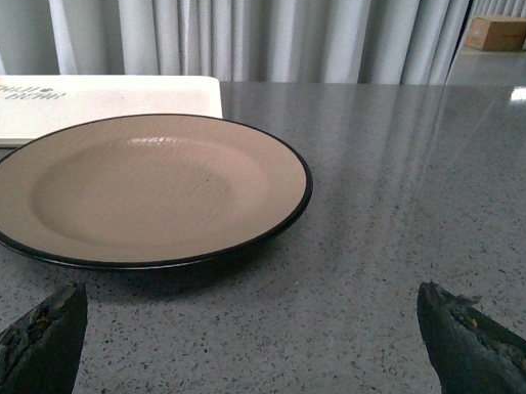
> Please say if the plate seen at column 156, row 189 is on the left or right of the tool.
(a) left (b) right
a
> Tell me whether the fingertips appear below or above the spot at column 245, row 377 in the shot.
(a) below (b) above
b
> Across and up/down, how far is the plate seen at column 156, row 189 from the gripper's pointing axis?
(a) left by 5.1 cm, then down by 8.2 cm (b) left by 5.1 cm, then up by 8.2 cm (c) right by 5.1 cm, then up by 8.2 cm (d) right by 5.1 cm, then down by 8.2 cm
a
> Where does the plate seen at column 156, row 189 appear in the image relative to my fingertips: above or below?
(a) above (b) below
a
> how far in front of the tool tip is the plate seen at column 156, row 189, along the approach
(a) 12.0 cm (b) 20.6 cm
b
